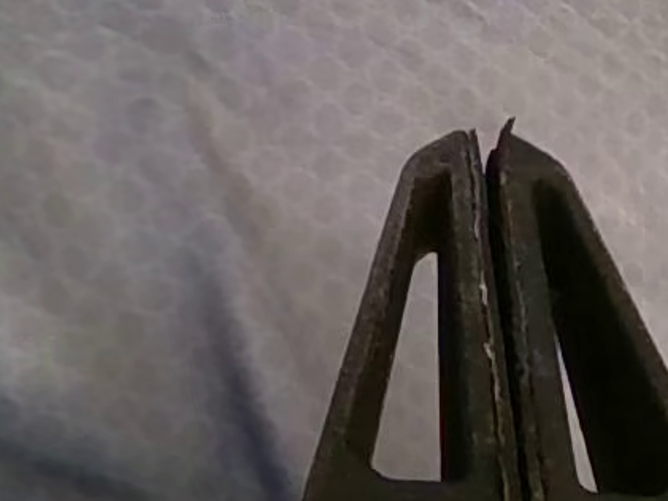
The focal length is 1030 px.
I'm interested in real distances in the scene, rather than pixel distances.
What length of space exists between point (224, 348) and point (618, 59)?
111 millimetres

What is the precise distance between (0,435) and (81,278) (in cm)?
2.9

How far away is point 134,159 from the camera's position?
0.183 meters

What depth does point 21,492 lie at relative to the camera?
0.594 feet

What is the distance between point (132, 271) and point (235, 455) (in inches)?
1.66

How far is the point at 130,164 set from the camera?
18.3 cm

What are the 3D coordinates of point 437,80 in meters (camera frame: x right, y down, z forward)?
(0.022, -0.035, 0.212)

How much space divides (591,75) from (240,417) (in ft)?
0.355

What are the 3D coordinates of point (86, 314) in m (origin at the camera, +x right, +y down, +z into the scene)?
(-0.042, 0.011, 0.180)

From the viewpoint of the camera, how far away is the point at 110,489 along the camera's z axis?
0.619 ft

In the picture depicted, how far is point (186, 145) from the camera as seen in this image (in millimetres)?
188

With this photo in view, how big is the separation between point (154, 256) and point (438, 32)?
74 mm

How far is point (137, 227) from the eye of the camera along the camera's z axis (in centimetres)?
18.5

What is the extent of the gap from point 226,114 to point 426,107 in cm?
4.4

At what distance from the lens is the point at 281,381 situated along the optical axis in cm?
20.5

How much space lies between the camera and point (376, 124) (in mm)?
207

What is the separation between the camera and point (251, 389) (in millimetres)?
201

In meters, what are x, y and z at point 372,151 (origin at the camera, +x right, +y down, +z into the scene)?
(0.008, -0.020, 0.208)
